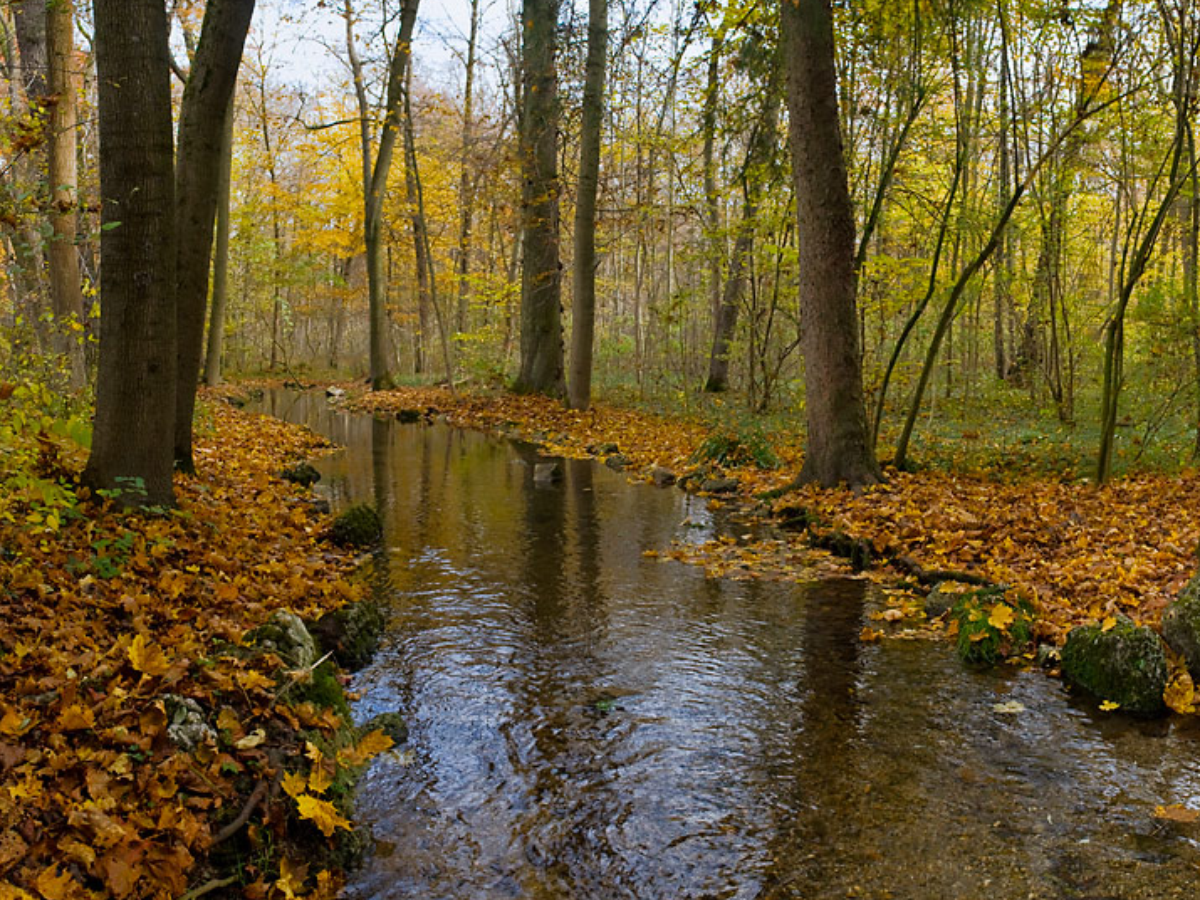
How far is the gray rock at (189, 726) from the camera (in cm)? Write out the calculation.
Opposite edges: (189, 698), (189, 751)
Real span: about 21.0 cm
Span in pixels = 751 - 698 = 53 px
Focal length: about 980 px
Distance = focal length * real span / span in pixels = 980 * 21.0 / 53 = 388.3 cm
